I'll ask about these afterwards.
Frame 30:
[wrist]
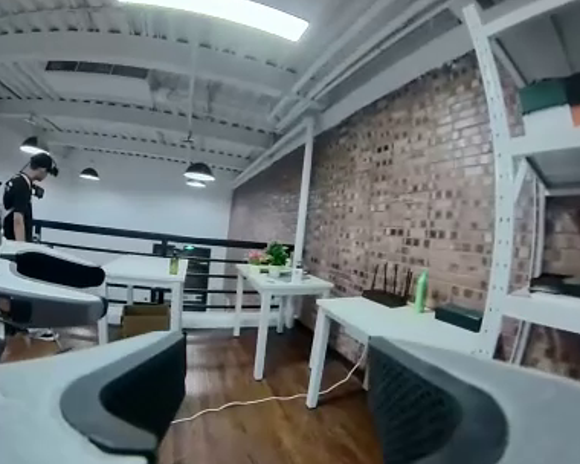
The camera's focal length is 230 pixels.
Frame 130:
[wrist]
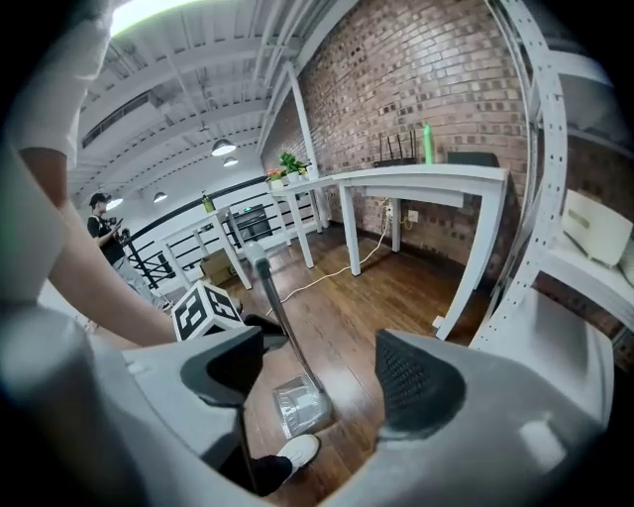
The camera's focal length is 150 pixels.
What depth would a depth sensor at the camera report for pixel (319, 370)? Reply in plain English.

The depth is 2 ft.

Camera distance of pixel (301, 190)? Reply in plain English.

4 ft from the camera.

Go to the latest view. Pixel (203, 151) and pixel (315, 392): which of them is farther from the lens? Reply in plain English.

Pixel (203, 151), I'd say.

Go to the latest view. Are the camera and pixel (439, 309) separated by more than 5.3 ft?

No.

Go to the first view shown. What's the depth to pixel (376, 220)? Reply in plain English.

Roughly 6 ft.

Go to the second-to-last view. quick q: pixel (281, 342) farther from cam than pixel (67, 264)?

Yes.

